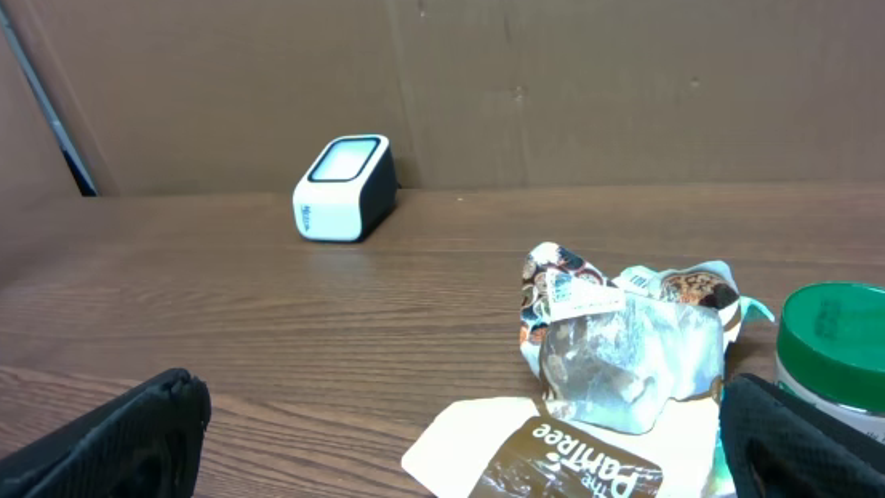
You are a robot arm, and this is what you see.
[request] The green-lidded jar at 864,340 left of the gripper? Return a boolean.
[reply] False
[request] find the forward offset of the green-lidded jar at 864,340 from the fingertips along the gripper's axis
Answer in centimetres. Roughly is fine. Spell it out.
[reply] Eleven centimetres.
